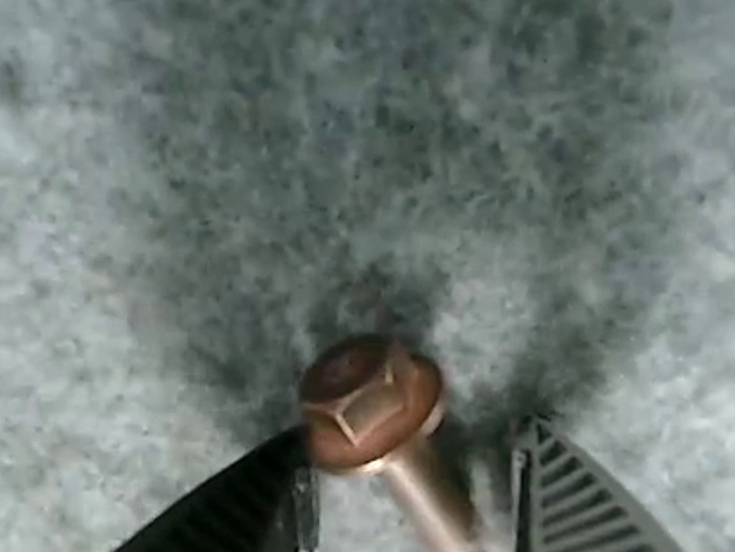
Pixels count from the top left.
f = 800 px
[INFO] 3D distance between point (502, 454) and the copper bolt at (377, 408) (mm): 27
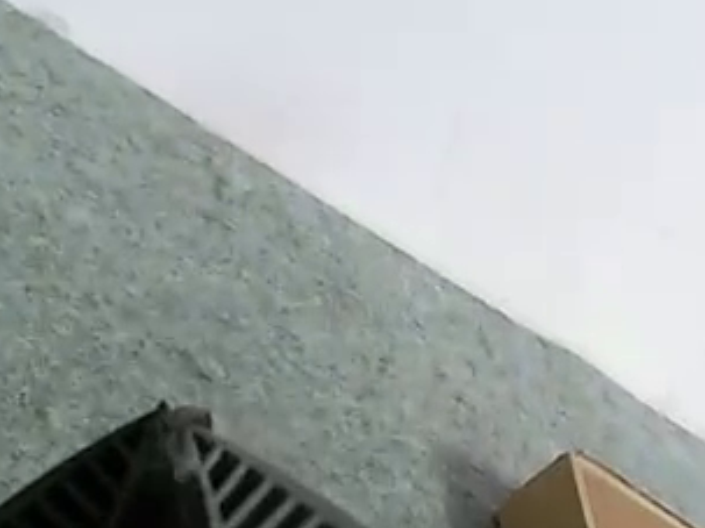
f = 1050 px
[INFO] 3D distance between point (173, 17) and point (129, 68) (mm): 31
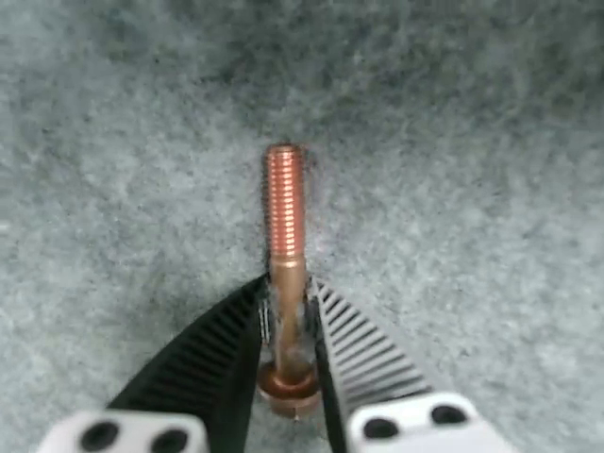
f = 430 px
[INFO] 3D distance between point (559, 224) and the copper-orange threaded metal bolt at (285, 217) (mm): 71
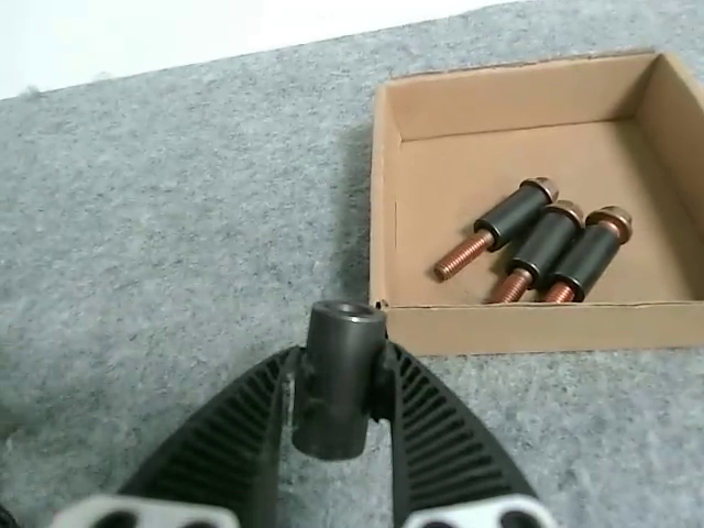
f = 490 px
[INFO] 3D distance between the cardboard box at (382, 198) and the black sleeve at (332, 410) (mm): 121
